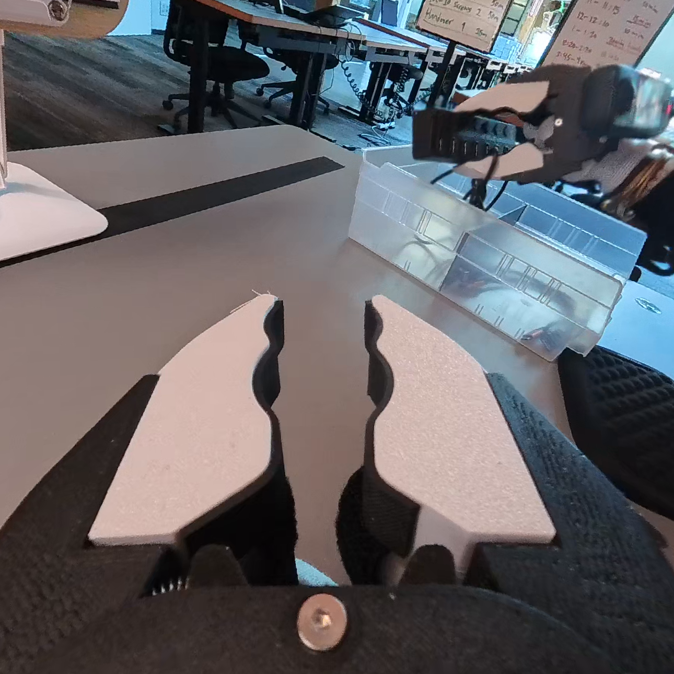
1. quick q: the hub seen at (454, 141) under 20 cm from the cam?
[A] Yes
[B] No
[B] No
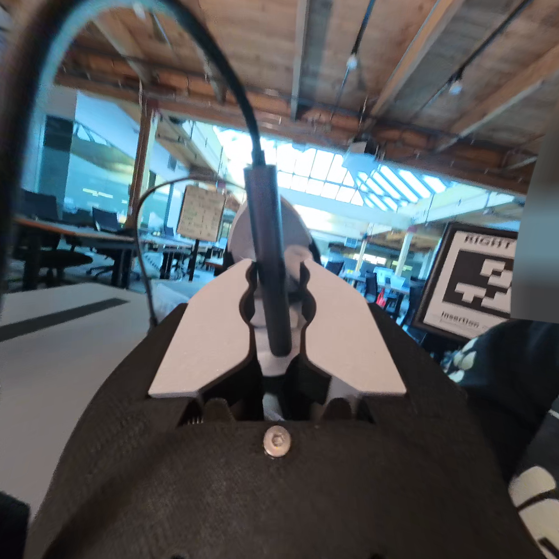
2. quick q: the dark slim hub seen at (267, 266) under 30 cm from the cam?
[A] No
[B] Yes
[B] Yes
